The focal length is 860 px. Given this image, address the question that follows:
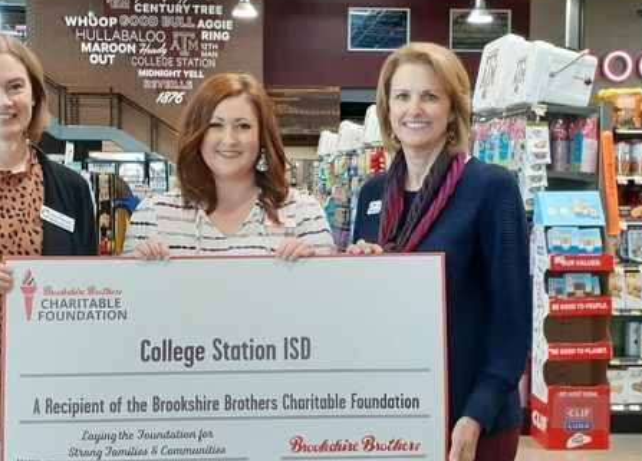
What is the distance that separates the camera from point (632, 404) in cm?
617

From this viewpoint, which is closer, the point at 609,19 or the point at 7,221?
the point at 7,221

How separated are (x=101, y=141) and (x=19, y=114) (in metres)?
16.9

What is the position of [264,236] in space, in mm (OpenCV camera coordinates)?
(-130, 14, 1997)

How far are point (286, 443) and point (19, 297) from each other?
0.67m

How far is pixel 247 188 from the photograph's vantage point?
203 cm

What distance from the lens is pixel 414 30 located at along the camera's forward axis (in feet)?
62.8

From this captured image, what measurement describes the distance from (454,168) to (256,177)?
0.45 meters

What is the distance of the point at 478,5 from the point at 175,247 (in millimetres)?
15590

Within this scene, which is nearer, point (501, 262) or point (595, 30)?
point (501, 262)

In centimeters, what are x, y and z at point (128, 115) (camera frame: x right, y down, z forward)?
(-388, -231, 1733)

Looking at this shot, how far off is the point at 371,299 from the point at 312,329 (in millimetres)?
147

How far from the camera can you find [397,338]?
1911mm

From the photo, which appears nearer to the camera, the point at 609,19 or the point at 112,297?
the point at 112,297

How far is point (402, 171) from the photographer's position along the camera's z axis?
2077mm

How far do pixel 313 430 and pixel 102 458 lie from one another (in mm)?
475

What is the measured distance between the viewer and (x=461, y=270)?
6.31 ft

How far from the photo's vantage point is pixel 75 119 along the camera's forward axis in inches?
673

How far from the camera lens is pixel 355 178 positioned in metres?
9.82

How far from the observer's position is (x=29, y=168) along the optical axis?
1993 mm

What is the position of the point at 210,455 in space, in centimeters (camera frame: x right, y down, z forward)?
(-25, 50, 188)
